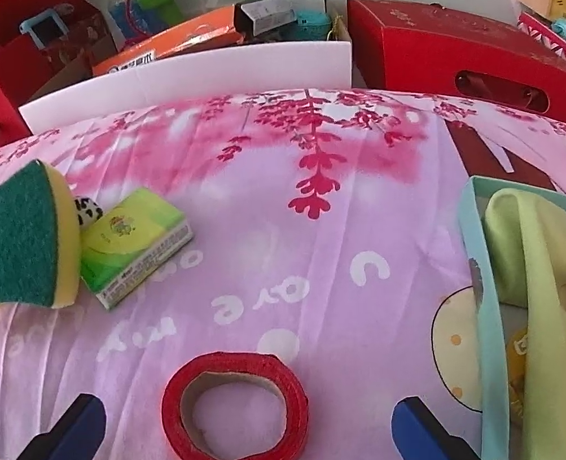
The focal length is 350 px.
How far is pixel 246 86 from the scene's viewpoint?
34.1 centimetres

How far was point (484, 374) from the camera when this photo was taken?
0.410ft

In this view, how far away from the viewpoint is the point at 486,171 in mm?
220

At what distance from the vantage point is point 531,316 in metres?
0.104

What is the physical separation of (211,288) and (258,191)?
7.3 cm

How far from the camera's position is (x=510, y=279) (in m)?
0.140

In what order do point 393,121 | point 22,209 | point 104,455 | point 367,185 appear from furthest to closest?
1. point 393,121
2. point 367,185
3. point 22,209
4. point 104,455

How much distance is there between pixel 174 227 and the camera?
18.0 cm

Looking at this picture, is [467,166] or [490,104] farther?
[490,104]

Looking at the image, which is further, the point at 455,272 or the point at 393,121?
the point at 393,121

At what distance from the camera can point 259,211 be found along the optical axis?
0.204 m

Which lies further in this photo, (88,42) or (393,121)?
(88,42)

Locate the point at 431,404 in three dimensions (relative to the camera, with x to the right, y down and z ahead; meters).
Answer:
(0.064, 0.069, 0.122)

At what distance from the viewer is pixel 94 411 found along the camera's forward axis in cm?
8.4

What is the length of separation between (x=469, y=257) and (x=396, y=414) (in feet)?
0.346

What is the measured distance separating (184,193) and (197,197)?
0.012m

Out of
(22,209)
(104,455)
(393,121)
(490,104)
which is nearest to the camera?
(104,455)

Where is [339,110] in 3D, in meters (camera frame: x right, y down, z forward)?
(0.048, -0.101, 0.278)

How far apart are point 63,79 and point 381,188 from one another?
0.508 metres

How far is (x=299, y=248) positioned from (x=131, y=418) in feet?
0.390

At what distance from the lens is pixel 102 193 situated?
0.762ft

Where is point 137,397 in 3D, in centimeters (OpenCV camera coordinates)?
(-6.4, 7.3, 13.1)

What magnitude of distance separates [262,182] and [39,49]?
45.2cm
